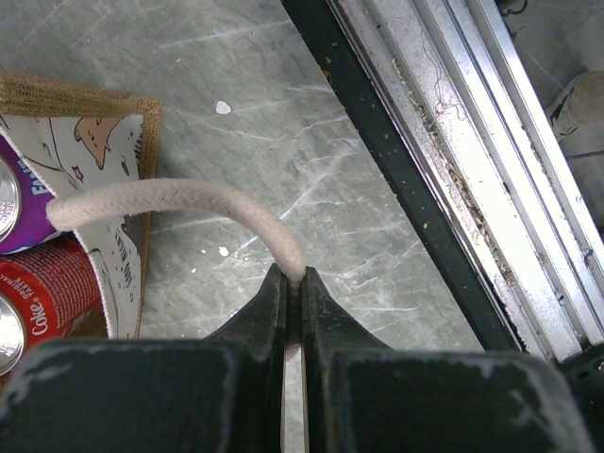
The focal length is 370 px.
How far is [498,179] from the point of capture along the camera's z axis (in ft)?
0.901

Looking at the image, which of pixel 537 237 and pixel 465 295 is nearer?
pixel 537 237

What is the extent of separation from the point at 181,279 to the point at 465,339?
0.780 feet

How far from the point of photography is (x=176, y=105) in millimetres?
261

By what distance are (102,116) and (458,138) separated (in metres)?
0.236

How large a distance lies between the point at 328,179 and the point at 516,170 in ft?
0.459

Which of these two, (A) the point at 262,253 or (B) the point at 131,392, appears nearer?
(B) the point at 131,392

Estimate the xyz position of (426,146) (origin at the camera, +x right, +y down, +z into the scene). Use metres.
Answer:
(0.091, -0.060, 0.269)

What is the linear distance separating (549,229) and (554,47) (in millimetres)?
842

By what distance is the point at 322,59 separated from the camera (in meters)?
0.268

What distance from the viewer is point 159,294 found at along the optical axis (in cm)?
29.5

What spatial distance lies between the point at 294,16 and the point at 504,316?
289 mm

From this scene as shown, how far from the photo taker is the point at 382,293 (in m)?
0.296

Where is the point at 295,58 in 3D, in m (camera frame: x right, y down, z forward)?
(-0.004, -0.118, 0.254)

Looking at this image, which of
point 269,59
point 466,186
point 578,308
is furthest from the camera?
point 578,308

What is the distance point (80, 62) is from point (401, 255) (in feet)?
0.889

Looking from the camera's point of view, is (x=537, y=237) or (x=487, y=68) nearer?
(x=487, y=68)

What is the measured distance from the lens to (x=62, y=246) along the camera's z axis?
21.6 centimetres

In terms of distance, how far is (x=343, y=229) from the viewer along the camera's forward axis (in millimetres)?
283

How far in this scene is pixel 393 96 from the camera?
0.855 ft

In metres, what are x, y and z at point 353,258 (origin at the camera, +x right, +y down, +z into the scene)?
(0.041, 0.023, 0.289)

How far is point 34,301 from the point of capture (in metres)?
0.181

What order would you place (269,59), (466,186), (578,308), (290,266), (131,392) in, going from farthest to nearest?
1. (578,308)
2. (466,186)
3. (269,59)
4. (290,266)
5. (131,392)
